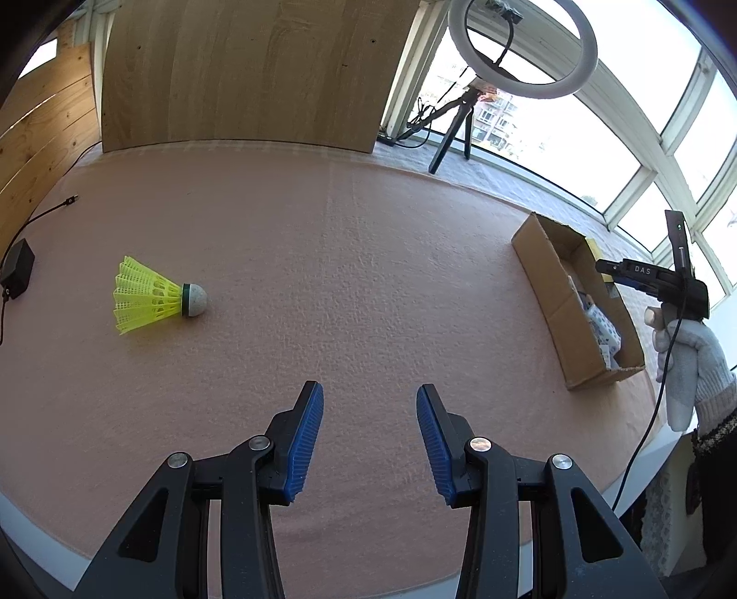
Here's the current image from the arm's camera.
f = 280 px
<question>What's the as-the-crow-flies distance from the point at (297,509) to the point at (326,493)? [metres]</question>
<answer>That's roughly 0.024 m.</answer>
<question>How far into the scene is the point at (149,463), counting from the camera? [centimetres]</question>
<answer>13.7 cm from the camera.</answer>
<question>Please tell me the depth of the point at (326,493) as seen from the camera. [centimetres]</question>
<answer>Maybe 16.8 cm.</answer>
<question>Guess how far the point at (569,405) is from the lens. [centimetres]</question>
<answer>26.6 cm.</answer>
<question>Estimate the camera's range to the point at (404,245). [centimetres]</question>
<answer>Close to 32.5 cm.</answer>
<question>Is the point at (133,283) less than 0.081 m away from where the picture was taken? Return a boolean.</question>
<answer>false</answer>
